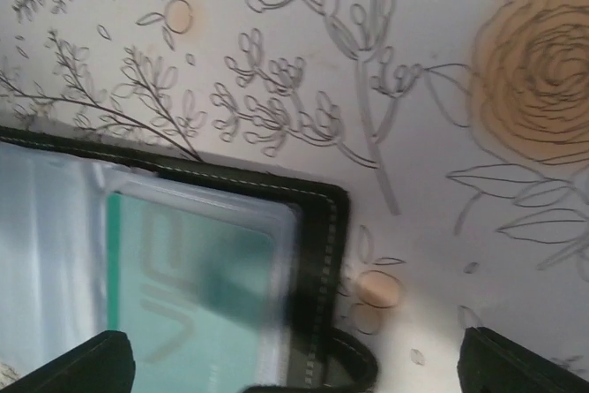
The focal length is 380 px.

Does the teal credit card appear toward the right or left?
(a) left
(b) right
a
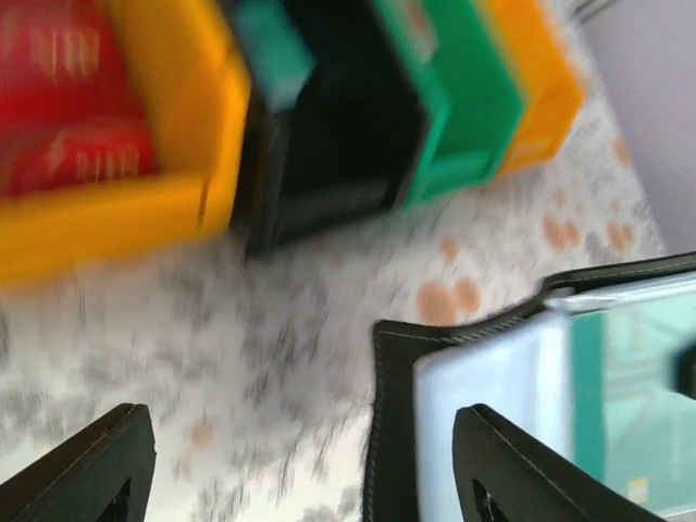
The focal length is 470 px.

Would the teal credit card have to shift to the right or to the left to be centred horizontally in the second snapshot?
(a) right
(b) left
b
